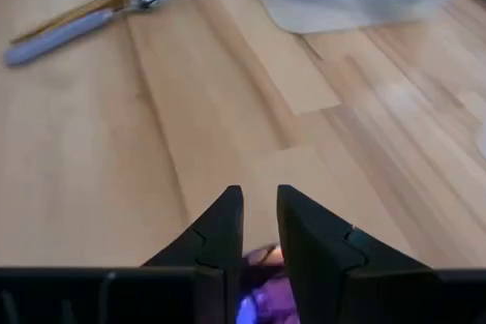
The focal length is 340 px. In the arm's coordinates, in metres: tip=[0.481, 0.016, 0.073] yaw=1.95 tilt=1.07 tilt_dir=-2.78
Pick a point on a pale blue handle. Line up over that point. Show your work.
Pale blue handle: pixel (90, 20)
Spot straight below the gripper: (248, 265)
Gap right in the picture ≈ -0.130 m
Gap up in the picture ≈ 0.204 m
Picture right, in the arm's axes = (cos(yaw), sin(yaw)) = (cos(1.95), sin(1.95)) = (-0.370, 0.929)
Picture up, in the arm's axes = (-sin(yaw), cos(yaw)) = (-0.929, -0.370)
Move = gap right × picture right + gap up × picture up = -0.130 × (-0.370, 0.929) + 0.204 × (-0.929, -0.370) = (-0.141, -0.196) m
New position = tip + move = (0.481, 0.016) + (-0.141, -0.196) = (0.340, -0.180) m
Distance to move = √((-0.141)² + (-0.196)²) = 0.241 m
Lined up before the move (within 0.02 m)? 0.241 ≥ 0.02, so no
